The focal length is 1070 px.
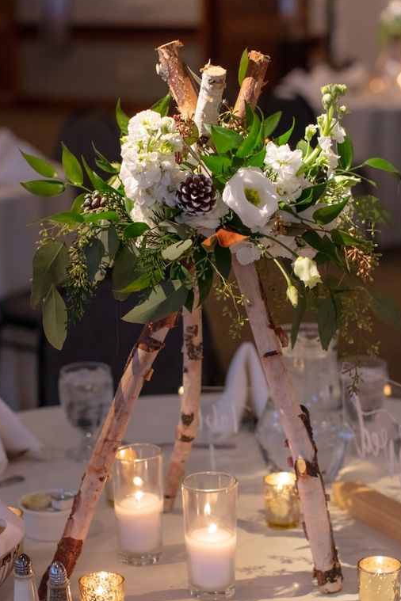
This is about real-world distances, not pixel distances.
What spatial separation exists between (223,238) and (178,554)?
50cm

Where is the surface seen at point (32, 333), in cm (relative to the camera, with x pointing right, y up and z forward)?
(-62, -12, 399)

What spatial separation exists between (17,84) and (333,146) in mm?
11437

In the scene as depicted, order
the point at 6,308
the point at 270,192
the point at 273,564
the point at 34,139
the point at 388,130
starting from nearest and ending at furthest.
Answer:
1. the point at 270,192
2. the point at 273,564
3. the point at 6,308
4. the point at 388,130
5. the point at 34,139

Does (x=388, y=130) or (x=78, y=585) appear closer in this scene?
(x=78, y=585)

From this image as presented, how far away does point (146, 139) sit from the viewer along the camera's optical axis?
121 cm

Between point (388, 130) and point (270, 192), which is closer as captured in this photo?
point (270, 192)

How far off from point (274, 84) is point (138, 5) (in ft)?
6.71

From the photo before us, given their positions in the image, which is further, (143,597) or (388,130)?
(388,130)

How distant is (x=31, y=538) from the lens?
1.53m

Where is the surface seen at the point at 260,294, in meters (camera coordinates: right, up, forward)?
(0.07, 0.01, 1.31)

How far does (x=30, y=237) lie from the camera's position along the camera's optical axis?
4.17 meters

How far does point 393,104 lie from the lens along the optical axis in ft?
24.0

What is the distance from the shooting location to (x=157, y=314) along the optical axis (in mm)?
1221

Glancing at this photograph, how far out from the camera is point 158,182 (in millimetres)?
1199

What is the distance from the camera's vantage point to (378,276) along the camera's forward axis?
21.4ft

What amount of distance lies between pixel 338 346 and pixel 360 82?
668 cm

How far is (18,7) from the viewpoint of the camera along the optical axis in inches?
481

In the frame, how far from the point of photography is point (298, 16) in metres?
10.8

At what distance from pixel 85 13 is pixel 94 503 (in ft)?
36.7

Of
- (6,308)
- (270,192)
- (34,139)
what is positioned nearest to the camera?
(270,192)

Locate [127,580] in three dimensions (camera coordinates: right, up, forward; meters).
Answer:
(-0.10, -0.37, 1.41)

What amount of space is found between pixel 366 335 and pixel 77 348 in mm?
2318
